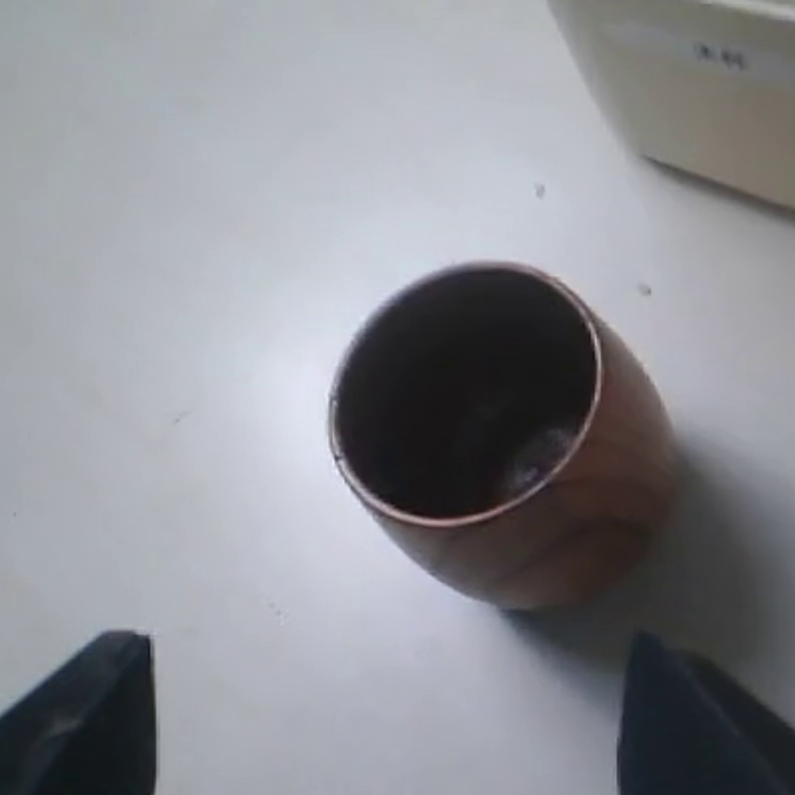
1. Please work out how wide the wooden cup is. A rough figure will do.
About 9cm.
